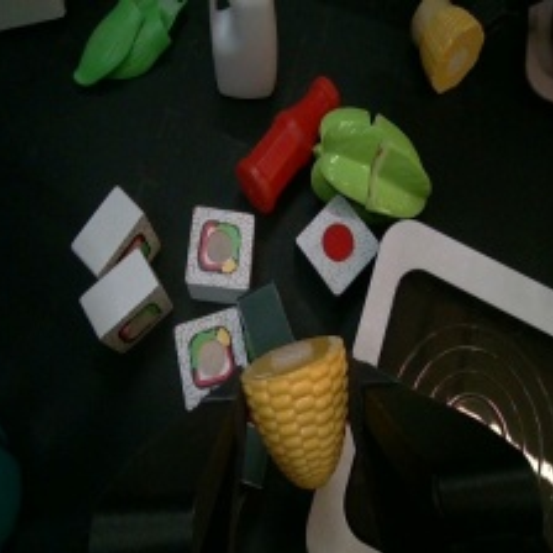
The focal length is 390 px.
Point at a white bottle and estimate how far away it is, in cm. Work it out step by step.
Location: (243, 33)
Endpoints: (213, 49), (275, 49)
Size in pixels = 275 − 213 = 62 px
Physical size ≈ 3.8 cm
Depth = focal length × physical size ÷ size in pixels = 390 × 3.8 ÷ 62 = 23.9 cm
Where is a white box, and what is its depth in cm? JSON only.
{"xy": [127, 302], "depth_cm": 20.0}
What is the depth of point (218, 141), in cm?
26.0
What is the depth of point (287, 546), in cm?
21.3
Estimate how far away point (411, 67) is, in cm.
27.7
